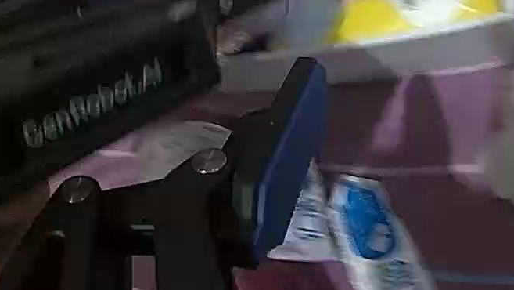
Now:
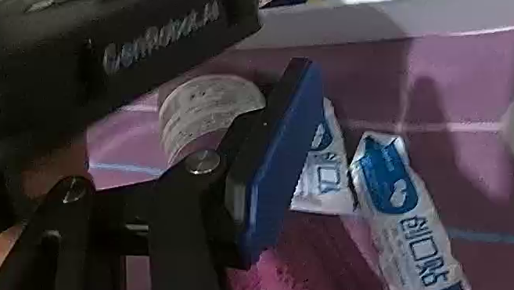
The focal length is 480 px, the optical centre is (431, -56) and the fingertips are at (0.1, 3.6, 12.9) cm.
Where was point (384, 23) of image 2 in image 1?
[355, 66]
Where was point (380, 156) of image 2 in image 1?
[360, 201]
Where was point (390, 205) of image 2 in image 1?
[372, 250]
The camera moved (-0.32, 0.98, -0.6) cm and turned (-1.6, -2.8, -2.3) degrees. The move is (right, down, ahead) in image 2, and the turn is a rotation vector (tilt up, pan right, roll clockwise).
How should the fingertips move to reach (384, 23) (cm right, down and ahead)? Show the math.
Same point in image 1: (355, 66)
Lens distortion: too large to triangulate
Depth ≈ 19.0 cm
Right of the camera = (x - centre x) · depth / focal length = (384 - 431) · 19.0 / 480 = -1.9 cm
Down from the camera = (y - centre y) · depth / focal length = (23 - (-56)) · 19.0 / 480 = 3.1 cm
From the fingertips = (right, down, depth) - fingertips = (-1.9, 3.1, 19.0) - (0.1, 3.6, 12.9) = (-2.0, -0.5, 6.1) cm
Between the fingers? no
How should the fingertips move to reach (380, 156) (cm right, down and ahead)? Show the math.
Same point in image 1: (360, 201)
Lens distortion: too large to triangulate
Depth ≈ 17.6 cm
Right of the camera ≈ -2.0 cm
Down from the camera ≈ 8.4 cm
From the fingertips = (right, down, depth) - fingertips = (-2.0, 8.4, 17.6) - (0.1, 3.6, 12.9) = (-2.1, 4.8, 4.7) cm
Between the fingers? no
